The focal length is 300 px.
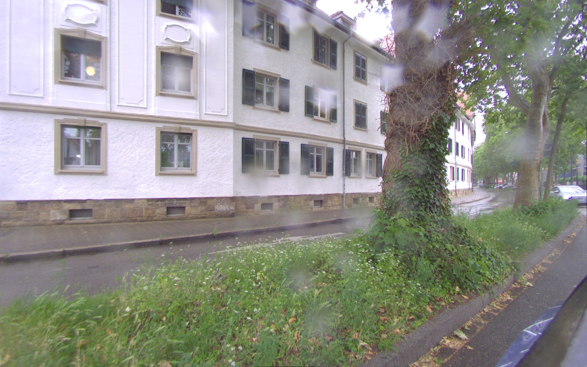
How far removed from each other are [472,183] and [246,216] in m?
42.7

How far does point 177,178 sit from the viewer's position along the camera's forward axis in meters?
11.9

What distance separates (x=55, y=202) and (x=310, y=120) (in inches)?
444

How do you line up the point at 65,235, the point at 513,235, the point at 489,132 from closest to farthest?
1. the point at 513,235
2. the point at 65,235
3. the point at 489,132

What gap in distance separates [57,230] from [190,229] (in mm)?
4021

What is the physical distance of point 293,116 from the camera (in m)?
15.1

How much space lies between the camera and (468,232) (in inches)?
256

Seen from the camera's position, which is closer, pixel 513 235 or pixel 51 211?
pixel 513 235

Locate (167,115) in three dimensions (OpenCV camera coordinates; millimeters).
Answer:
(-4715, -2405, 11706)

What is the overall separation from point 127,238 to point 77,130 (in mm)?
5548

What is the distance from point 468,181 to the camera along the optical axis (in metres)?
41.3

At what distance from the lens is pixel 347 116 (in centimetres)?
1805

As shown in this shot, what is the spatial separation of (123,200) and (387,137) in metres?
9.84

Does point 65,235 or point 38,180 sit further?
point 38,180

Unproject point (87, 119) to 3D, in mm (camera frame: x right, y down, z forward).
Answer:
(-7110, -2064, 10691)

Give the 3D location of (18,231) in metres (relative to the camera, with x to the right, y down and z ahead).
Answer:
(-8.14, 1.48, 9.11)

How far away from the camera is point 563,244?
23.7 feet

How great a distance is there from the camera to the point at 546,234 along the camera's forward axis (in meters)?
7.04

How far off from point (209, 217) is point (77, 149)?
210 inches

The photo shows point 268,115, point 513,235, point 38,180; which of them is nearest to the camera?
point 513,235

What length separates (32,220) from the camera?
32.7 ft

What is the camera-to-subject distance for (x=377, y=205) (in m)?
5.25
